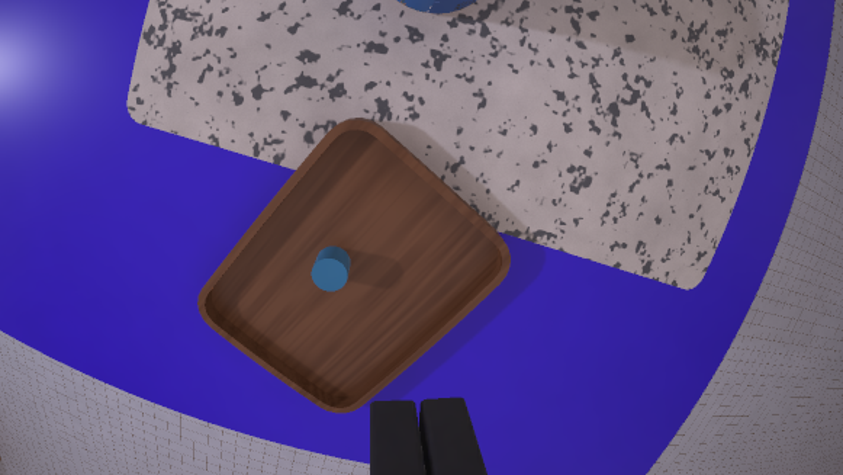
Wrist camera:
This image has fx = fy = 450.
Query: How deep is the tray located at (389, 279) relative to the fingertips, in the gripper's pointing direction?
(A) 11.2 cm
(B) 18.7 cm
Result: B
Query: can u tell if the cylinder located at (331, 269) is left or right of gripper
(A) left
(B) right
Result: A
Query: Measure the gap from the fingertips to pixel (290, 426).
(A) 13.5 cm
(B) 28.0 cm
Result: B
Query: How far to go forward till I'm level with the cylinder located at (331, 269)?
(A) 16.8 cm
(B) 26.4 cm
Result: A
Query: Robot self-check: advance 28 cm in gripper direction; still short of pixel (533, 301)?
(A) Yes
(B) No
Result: B
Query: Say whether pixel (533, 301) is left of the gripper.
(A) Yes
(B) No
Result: B
